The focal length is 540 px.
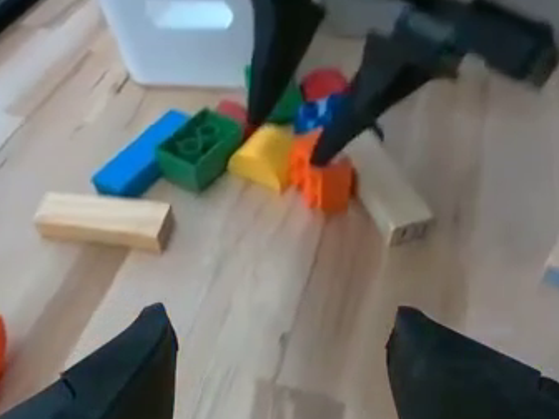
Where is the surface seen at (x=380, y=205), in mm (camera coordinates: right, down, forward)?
(53, -2, 293)

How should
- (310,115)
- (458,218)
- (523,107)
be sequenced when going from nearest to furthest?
(458,218) → (310,115) → (523,107)

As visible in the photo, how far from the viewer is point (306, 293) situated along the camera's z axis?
27.2cm

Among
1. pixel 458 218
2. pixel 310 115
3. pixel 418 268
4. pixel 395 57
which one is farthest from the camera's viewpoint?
pixel 310 115

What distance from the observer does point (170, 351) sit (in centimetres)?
9.2

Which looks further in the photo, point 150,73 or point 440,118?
point 150,73

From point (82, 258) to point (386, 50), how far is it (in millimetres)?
189

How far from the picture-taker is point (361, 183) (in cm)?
30.4

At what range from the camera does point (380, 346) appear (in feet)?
0.82

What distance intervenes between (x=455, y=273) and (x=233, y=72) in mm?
203

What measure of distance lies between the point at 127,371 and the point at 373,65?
0.20 meters

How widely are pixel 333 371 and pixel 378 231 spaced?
0.09 m

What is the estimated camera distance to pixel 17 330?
0.852 ft

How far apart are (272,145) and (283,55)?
2.09 inches

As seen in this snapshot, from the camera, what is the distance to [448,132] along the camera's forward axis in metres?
0.35

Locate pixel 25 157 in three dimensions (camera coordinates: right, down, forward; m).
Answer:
(-0.172, -0.036, 0.352)

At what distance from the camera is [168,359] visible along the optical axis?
0.09 m

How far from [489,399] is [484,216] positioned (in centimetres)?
24.9

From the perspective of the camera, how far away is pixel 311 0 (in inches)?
11.37

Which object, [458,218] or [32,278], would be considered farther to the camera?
[458,218]

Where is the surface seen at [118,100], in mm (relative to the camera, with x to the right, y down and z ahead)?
(-118, -80, 390)

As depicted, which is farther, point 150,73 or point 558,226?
point 150,73

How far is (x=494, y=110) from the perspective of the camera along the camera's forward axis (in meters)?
0.37
